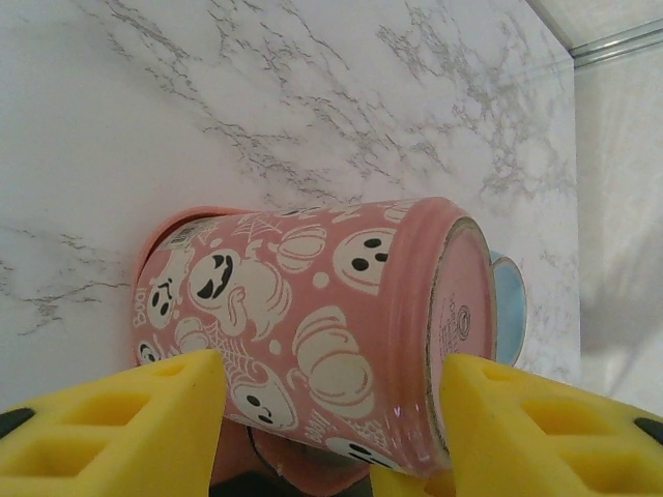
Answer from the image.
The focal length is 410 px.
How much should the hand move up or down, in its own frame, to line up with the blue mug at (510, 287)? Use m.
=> 0.040 down
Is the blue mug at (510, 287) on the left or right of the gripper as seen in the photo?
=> right
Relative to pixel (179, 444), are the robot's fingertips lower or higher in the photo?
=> higher
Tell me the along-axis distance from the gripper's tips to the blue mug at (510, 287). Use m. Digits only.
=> 0.092
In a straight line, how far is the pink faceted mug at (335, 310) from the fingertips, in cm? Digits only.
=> 1.7
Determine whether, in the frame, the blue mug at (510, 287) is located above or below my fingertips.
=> above
